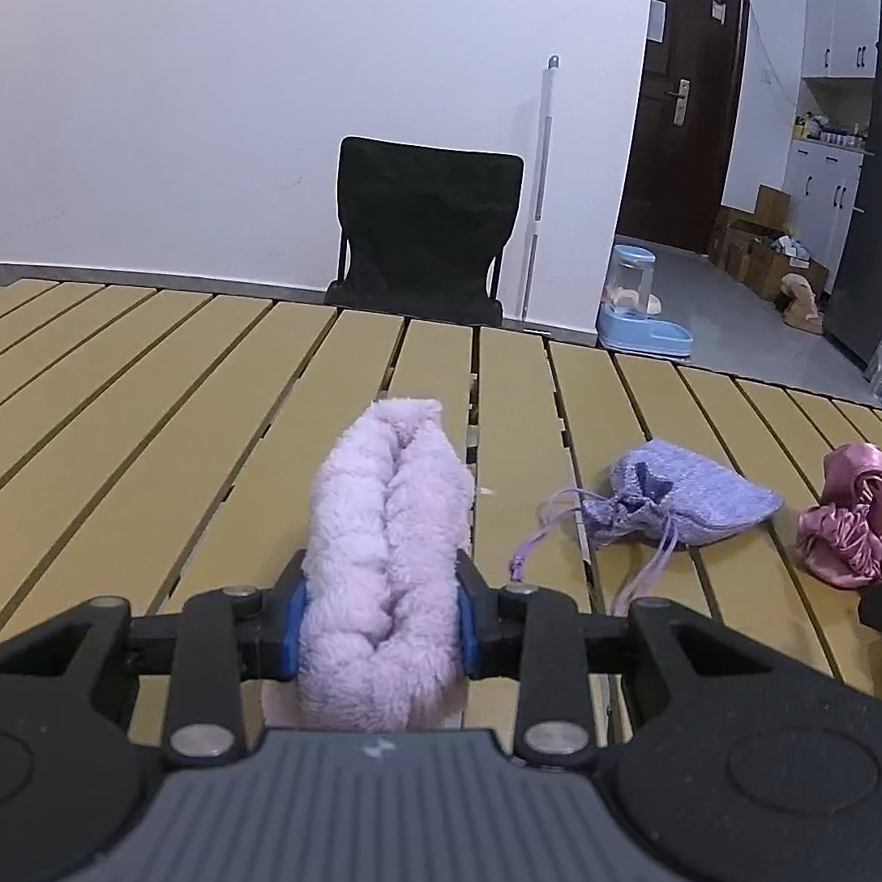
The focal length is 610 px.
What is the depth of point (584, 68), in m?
1.347
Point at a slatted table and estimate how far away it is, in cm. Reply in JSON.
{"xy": [62, 443], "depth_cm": 31.1}
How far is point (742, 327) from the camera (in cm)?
237.0
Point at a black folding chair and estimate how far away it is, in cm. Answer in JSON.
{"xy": [426, 232], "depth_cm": 116.7}
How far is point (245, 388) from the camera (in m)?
0.387
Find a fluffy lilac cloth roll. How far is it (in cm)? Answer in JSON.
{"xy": [386, 540], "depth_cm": 13.1}
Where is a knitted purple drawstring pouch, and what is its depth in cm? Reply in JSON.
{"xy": [686, 503], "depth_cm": 26.0}
